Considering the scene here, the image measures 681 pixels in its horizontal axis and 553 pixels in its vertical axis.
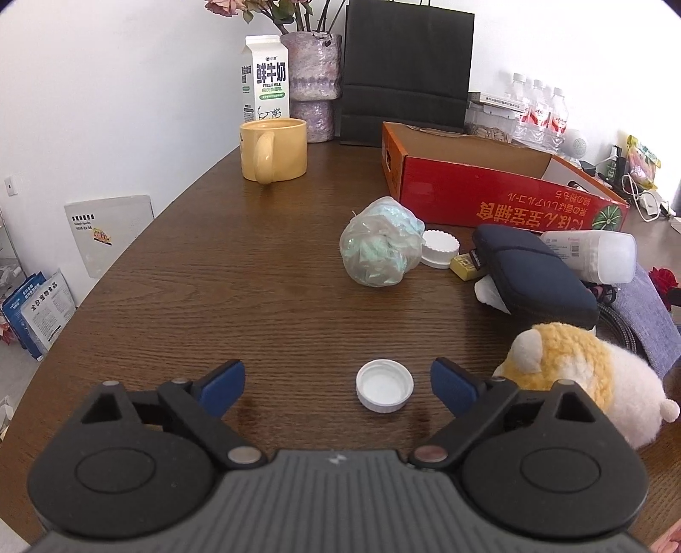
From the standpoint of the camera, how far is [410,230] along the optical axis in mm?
204

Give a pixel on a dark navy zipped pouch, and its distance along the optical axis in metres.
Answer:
(536, 276), 0.173 metres

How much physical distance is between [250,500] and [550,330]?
0.139 meters

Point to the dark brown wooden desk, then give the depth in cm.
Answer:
(213, 276), 24.1 cm

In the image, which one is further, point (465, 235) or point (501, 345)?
point (465, 235)

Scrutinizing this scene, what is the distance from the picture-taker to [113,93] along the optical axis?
1.965 ft

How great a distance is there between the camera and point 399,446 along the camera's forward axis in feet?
0.457

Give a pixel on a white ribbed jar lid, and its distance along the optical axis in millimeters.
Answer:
(440,249), 255 millimeters

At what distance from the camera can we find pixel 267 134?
0.358 m

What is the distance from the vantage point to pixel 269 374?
172 millimetres

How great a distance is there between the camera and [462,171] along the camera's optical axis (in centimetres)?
28.2

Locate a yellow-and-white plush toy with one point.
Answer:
(579,374)

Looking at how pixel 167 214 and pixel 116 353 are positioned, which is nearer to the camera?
pixel 116 353

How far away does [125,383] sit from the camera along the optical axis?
0.155 m

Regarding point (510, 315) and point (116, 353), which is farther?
point (510, 315)

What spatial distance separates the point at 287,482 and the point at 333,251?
0.235 metres

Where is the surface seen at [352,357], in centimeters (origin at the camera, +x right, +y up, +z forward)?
(0.8, -4.3, 18.5)

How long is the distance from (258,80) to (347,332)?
50.7 cm

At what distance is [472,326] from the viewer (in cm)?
20.7

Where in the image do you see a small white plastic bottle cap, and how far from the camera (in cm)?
(385, 386), 15.9 cm

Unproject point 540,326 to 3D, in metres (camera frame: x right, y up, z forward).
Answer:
(0.096, -0.020, 0.128)

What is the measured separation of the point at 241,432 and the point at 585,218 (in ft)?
1.361
